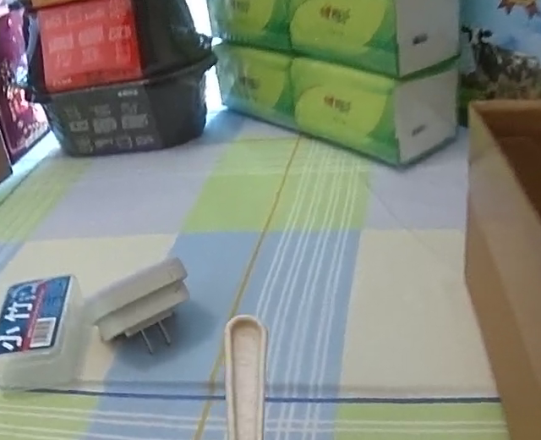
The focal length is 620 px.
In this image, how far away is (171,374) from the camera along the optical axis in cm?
37.5

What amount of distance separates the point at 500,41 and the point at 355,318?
1.051 ft

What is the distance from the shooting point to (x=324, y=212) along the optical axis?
0.51 meters

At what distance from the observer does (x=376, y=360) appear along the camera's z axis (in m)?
0.36

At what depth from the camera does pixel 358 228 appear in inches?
19.22

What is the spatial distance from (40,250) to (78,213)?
59 millimetres

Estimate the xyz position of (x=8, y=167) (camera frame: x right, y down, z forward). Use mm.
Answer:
(-285, -66, 655)

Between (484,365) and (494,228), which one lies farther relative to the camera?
(484,365)

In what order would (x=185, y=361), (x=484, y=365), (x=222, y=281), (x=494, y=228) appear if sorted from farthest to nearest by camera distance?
1. (x=222, y=281)
2. (x=185, y=361)
3. (x=484, y=365)
4. (x=494, y=228)

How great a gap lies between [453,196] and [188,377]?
272 millimetres

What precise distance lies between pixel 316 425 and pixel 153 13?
427 mm

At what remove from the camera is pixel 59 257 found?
0.51 m

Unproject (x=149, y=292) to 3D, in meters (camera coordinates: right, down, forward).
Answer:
(-0.071, 0.042, 0.368)

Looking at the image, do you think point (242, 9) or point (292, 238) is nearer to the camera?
point (292, 238)

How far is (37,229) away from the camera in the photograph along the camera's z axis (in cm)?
55.0

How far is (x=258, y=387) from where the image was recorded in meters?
0.16

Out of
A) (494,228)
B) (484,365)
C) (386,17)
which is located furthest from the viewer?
(386,17)

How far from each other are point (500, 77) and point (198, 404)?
1.367 feet

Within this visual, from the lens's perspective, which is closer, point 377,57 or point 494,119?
point 494,119

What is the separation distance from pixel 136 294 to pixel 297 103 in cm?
32.2

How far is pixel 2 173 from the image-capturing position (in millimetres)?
650

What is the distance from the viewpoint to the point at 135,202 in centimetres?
56.5

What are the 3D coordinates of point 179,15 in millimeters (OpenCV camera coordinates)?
(-87, -206, 606)
